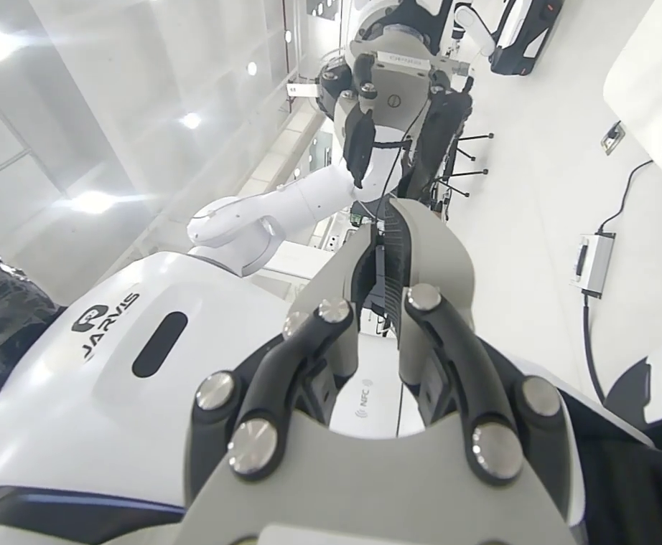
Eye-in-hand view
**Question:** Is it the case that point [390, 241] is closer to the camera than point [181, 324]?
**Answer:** yes

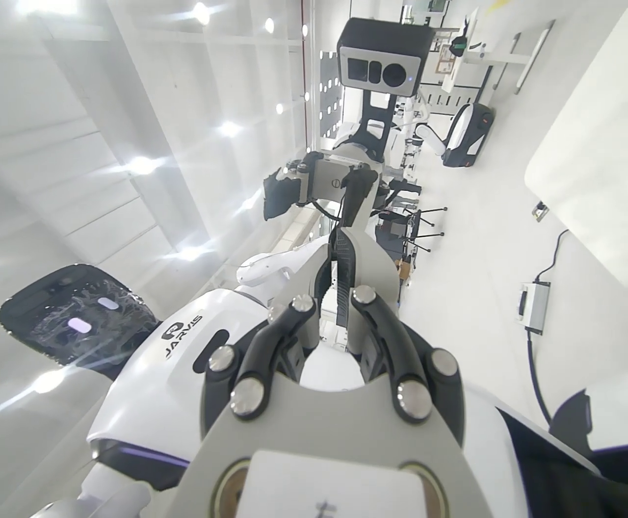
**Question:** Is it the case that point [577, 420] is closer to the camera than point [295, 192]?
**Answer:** no

